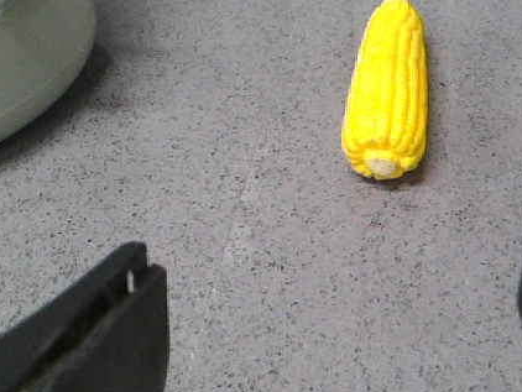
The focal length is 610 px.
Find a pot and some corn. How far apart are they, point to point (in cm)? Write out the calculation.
Pot: at (14, 4), depth ≈ 36.5 cm
Corn: at (385, 123), depth ≈ 35.2 cm
Difference in the image plane ≈ 23.0 cm
Depth difference = 36.5 - 35.2 = 1.3 cm
Distance = √(difference in the image plane² + depth difference²) = √(23.0² + 1.3²) = 23.0 cm
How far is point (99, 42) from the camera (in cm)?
50.5
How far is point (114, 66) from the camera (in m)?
0.480
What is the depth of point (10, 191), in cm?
39.0
